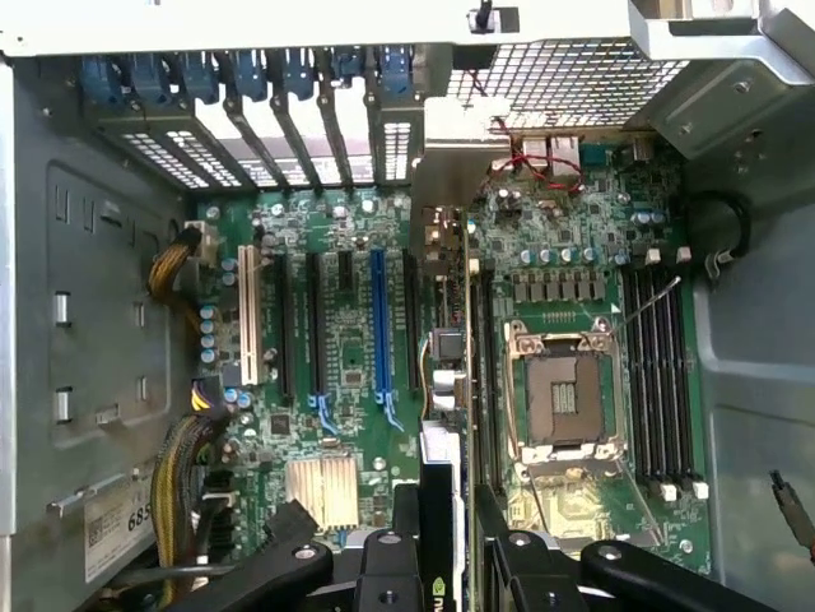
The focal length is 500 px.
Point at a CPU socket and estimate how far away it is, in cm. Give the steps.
Position in the image: (560, 399)
Opposite edges: (561, 335), (566, 463)
Size in the image = √((566 − 561)² + (463 − 335)²) = 128 px
True size ≈ 8.1 cm
Distance from the camera = focal length × true size / size in the image = 500 × 8.1 / 128 = 31.6 cm
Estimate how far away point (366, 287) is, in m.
0.325
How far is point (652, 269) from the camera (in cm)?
32.2
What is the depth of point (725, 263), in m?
0.304
